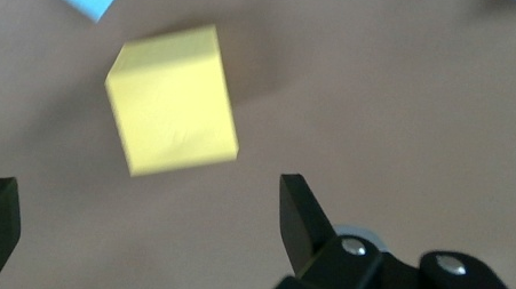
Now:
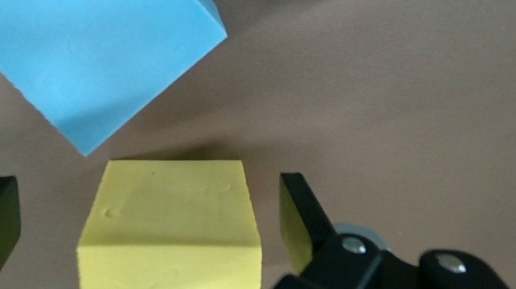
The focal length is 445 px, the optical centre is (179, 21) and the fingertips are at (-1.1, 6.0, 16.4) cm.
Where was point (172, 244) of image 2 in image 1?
[164, 64]
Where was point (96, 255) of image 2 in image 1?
[120, 81]
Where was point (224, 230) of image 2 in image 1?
[197, 50]
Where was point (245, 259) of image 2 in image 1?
[210, 64]
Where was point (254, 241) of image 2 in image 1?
[215, 52]
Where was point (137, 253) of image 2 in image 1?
[145, 73]
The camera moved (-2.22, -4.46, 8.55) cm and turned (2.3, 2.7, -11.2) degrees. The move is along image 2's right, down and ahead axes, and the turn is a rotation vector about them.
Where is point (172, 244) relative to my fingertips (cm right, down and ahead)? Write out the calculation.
Match in image 1: (164, 64)
Lens distortion: small
Corrected for the turn = (164, 64) rotated by (-2.3, -2.7, 11.2) degrees = (133, 76)
Shift in y = 76 - 244 = -168 px
Pixels from centre = 76 - 21 = 55 px
Depth = (focal length × move down - pixels from centre × move ahead) / shift = (445 × (-4.46) - 55 × 8.55) / (-168) = (-1984.7 - 470.25) / (-168) = -2454.95 / (-168) = 14.6 cm
Right of the camera = (x - centre x) × depth / focal length = (172 - 179) × 14.6 / 445 = -0.2 cm
Down from the camera = (y - centre y) × depth / focal length = (244 - 21) × 14.6 / 445 = 7.3 cm
Offset = (right, down, depth) - fingertips = (-0.2, 7.3, 14.6) - (-1.1, 6.0, 16.4) = (0.9, 1.3, -1.8) cm
Between the fingers? maybe
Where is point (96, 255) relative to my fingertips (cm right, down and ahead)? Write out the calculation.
Match in image 1: (120, 81)
Lens distortion: small
Corrected for the turn = (120, 81) rotated by (-2.3, -2.7, 11.2) degrees = (86, 85)
Shift in y = 85 - 255 = -170 px
Pixels from centre = 85 - 21 = 64 px
Depth = (focal length × move down - pixels from centre × move ahead) / shift = (445 × (-4.46) - 64 × 8.55) / (-170) = (-1984.7 - 547.2) / (-170) = -2531.9 / (-170) = 14.9 cm
Right of the camera = (x - centre x) × depth / focal length = (96 - 179) × 14.9 / 445 = -2.8 cm
Down from the camera = (y - centre y) × depth / focal length = (255 - 21) × 14.9 / 445 = 7.8 cm
Offset = (right, down, depth) - fingertips = (-2.8, 7.8, 14.9) - (-1.1, 6.0, 16.4) = (-1.7, 1.8, -1.5) cm
Between the fingers? maybe
